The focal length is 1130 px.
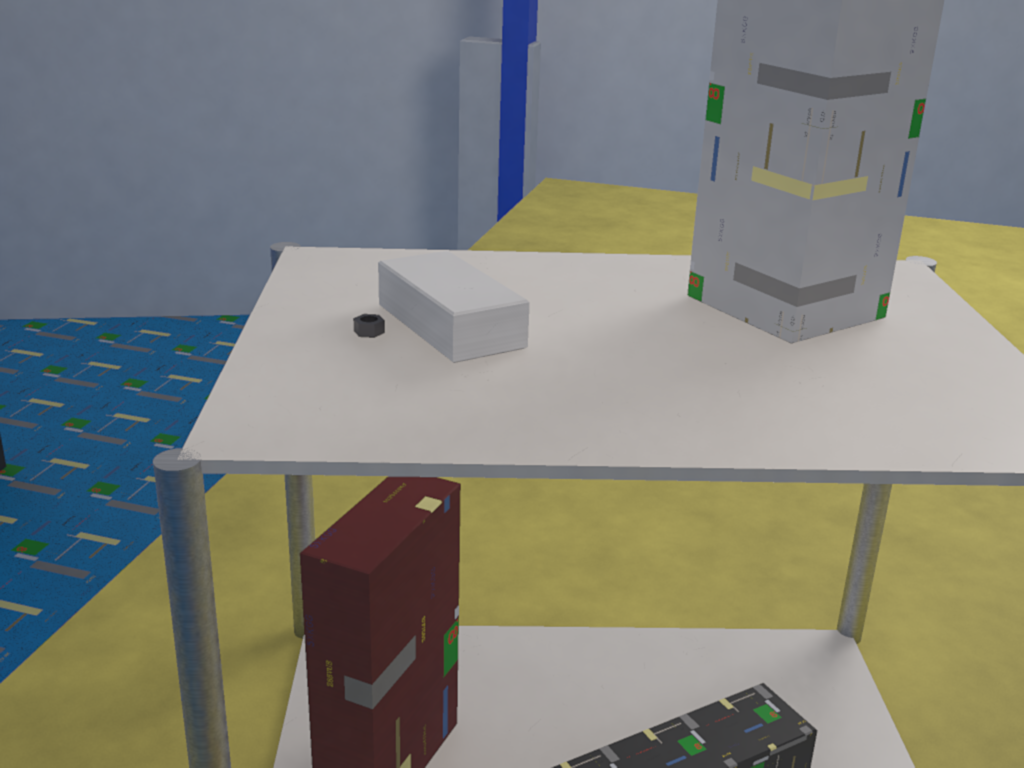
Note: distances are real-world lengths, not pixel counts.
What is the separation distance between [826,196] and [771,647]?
35.0 cm

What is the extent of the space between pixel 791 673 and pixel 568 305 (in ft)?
1.009

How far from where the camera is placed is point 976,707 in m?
0.700

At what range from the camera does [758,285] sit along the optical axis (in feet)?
1.761

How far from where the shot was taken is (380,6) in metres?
2.735

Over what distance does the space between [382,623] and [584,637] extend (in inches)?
9.24

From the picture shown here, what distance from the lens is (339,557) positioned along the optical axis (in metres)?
0.527

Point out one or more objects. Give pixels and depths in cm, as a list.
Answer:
- nut [369,325]: 51.6 cm
- box [384,627]: 54.4 cm

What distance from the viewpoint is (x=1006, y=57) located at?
2.999m

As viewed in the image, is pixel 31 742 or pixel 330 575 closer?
pixel 330 575

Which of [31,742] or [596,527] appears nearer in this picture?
[31,742]

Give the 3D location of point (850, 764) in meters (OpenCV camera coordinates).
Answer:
(0.194, 0.218, 0.644)

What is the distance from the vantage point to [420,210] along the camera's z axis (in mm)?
2963

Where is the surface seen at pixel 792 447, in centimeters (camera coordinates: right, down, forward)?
(10.8, 2.4, 43.4)

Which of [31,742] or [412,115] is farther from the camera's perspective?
[412,115]

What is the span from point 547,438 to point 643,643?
346 millimetres

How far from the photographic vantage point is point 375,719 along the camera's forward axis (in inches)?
21.88

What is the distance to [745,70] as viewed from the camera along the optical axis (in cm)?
51.5
